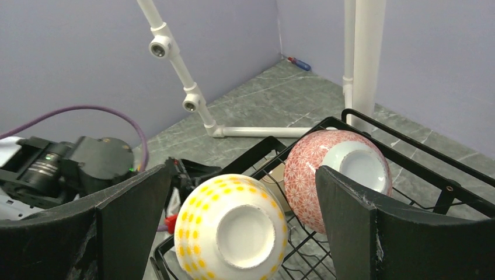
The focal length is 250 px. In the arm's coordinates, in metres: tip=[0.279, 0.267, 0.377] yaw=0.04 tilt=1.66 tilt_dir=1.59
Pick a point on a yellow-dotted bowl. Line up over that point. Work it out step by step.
Yellow-dotted bowl: pixel (231, 226)
Going straight down, the gripper lands at: (272, 242)
Gap right in the picture ≈ -0.031 m
Gap up in the picture ≈ 0.008 m
Picture right, in the arm's axes = (cos(yaw), sin(yaw)) = (cos(0.04), sin(0.04)) = (0.999, 0.040)
Picture up, in the arm's axes = (-sin(yaw), cos(yaw)) = (-0.040, 0.999)
Move = gap right × picture right + gap up × picture up = -0.031 × (0.999, 0.040) + 0.008 × (-0.040, 0.999) = (-0.031, 0.007) m
Target = tip + move = (0.279, 0.267) + (-0.031, 0.007) = (0.248, 0.274) m
Distance to move = √((-0.031)² + 0.007²) = 0.032 m
Lined up already (within 0.02 m)? 0.032 ≥ 0.02, so no
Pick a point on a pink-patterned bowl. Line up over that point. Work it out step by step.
Pink-patterned bowl: pixel (337, 149)
Going straight down, the gripper lands at: (272, 242)
Gap right in the picture ≈ 0.072 m
Gap up in the picture ≈ 0.070 m
Picture right, in the arm's axes = (cos(yaw), sin(yaw)) = (cos(0.04), sin(0.04)) = (0.999, 0.040)
Picture up, in the arm's axes = (-sin(yaw), cos(yaw)) = (-0.040, 0.999)
Move = gap right × picture right + gap up × picture up = 0.072 × (0.999, 0.040) + 0.070 × (-0.040, 0.999) = (0.069, 0.073) m
Target = tip + move = (0.279, 0.267) + (0.069, 0.073) = (0.348, 0.340) m
Distance to move = √(0.069² + 0.073²) = 0.100 m
Lined up already (within 0.02 m)? 0.100 ≥ 0.02, so no
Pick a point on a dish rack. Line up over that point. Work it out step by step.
Dish rack: pixel (308, 263)
Going straight down, the gripper lands at: (272, 242)
Gap right in the picture ≈ 0.024 m
Gap up in the picture ≈ 0.064 m (measured in the arm's xy plane; from this camera angle, the point appears below the landing spot)
Picture right, in the arm's axes = (cos(yaw), sin(yaw)) = (cos(0.04), sin(0.04)) = (0.999, 0.040)
Picture up, in the arm's axes = (-sin(yaw), cos(yaw)) = (-0.040, 0.999)
Move = gap right × picture right + gap up × picture up = 0.024 × (0.999, 0.040) + 0.064 × (-0.040, 0.999) = (0.021, 0.065) m
Target = tip + move = (0.279, 0.267) + (0.021, 0.065) = (0.300, 0.332) m
Distance to move = √(0.021² + 0.065²) = 0.068 m
Lined up already (within 0.02 m)? 0.068 ≥ 0.02, so no
